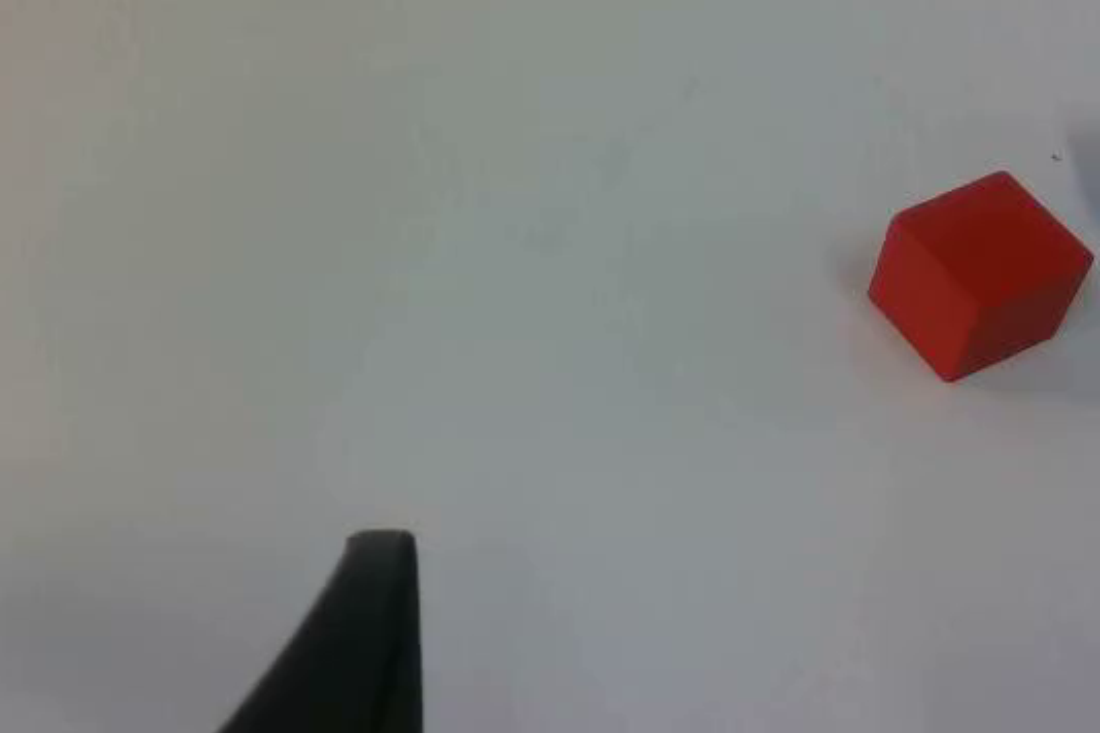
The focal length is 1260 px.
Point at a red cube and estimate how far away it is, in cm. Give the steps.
Pixel: (979, 274)
Endpoints: (905, 337), (1048, 210)
Apparent size = √((1048 - 905)² + (337 - 210)²) = 191 px
Actual size ≈ 6.6 cm
Depth = focal length · actual size / apparent size = 1260 · 6.6 / 191 = 43.5 cm
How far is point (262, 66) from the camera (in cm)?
60.4
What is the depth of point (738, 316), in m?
0.49
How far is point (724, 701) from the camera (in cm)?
39.7
